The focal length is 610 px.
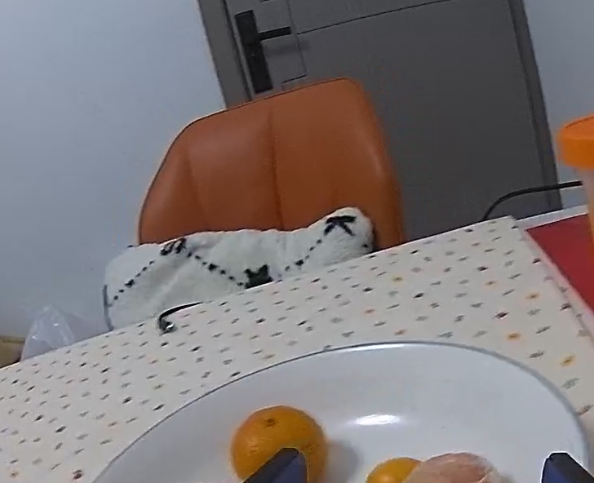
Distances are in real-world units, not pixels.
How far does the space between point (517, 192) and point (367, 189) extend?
3.450 feet

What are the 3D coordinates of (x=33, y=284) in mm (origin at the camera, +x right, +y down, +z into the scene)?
(-853, 112, 1828)

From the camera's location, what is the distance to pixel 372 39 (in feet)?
5.323

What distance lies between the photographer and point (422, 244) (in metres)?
0.519

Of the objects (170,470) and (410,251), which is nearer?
(170,470)

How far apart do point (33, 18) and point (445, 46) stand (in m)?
1.213

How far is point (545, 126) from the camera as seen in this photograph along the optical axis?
1.643m

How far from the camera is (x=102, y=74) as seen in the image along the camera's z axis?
1.672 meters

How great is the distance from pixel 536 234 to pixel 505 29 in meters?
1.334

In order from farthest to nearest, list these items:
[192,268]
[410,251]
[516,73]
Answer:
[516,73], [192,268], [410,251]

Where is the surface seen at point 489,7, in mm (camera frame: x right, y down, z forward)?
(511, -676, 1582)

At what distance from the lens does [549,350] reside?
29.3 centimetres

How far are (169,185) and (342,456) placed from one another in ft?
2.713

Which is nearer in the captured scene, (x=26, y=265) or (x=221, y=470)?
(x=221, y=470)

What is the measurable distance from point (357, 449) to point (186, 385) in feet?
0.581

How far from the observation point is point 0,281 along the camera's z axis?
1.828 m

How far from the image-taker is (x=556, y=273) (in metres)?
0.381

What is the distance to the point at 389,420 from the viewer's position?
0.858 feet

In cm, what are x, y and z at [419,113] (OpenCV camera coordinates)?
(33.5, -36.4, 167.4)

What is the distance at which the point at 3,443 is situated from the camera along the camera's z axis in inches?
16.12

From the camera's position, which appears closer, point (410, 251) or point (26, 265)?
point (410, 251)

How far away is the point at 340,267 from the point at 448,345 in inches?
10.97

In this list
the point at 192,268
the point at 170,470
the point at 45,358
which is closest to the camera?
the point at 170,470
